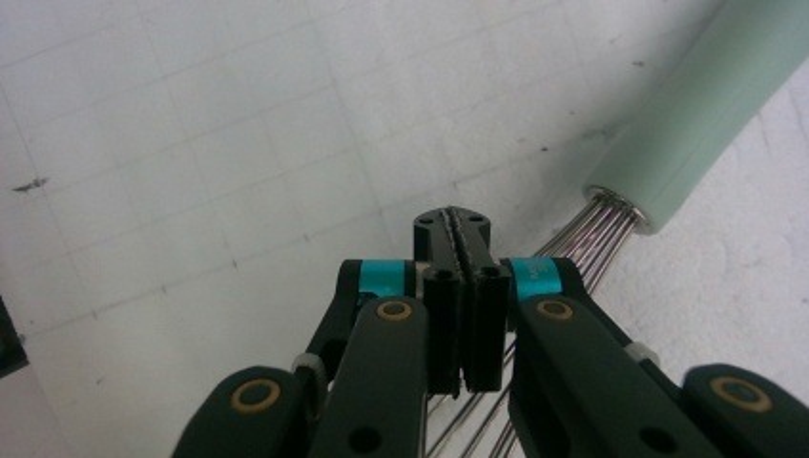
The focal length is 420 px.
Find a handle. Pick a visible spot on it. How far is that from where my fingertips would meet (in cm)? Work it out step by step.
Where the fingertips would meet: pixel (436, 252), depth ≈ 11.2 cm
Handle: pixel (748, 52), depth ≈ 11.0 cm
Ahead = object depth - fingertip depth = 11.0 - 11.2 = -0.2 cm
Right of the fingertips ≈ 8.3 cm
Down from the fingertips ≈ -5.3 cm
Distance = √(ahead² + right² + down²) = √((-0.2)² + 8.3² + (-5.3)²) = 9.8 cm
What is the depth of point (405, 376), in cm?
5.5
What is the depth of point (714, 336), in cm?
12.6
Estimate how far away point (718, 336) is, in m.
0.126
